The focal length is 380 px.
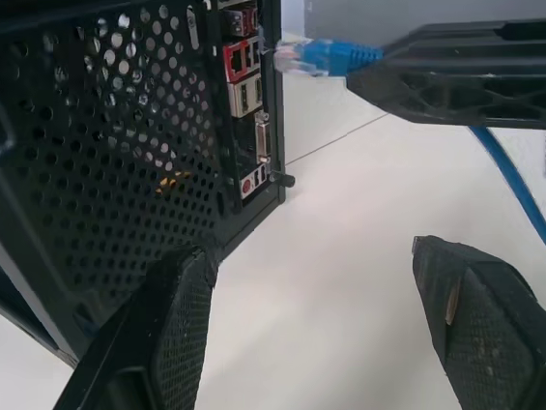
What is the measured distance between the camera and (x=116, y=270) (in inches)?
7.36

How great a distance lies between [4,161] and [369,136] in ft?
1.126

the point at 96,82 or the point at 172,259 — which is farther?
the point at 96,82

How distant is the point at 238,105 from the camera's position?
0.234 metres

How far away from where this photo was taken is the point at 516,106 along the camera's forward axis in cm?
9.8

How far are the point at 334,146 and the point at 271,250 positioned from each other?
0.158 meters

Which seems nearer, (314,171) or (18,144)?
(18,144)

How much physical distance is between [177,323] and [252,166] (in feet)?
0.679

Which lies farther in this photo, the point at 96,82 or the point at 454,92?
the point at 96,82

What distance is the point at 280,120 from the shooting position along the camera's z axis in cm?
27.8

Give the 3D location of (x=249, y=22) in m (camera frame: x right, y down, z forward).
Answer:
(-0.013, -0.104, 0.219)

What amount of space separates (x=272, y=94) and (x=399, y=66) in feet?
0.515

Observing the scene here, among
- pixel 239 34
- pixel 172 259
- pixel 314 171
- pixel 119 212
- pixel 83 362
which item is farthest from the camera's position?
pixel 314 171

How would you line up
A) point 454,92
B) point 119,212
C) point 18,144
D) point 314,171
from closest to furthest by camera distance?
point 454,92 < point 18,144 < point 119,212 < point 314,171

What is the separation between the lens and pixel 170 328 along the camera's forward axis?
0.067 m

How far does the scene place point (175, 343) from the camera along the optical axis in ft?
0.224

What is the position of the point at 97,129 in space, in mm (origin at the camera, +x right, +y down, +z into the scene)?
(-70, -30, 156)

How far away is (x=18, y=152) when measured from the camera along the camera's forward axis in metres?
0.133

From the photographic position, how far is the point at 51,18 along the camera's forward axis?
130 mm

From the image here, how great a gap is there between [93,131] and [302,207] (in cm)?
20.0

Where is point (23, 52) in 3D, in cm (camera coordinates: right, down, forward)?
(-8.0, -4.9, 12.5)

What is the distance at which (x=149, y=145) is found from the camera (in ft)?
0.594

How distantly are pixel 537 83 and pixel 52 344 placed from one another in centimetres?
25.1
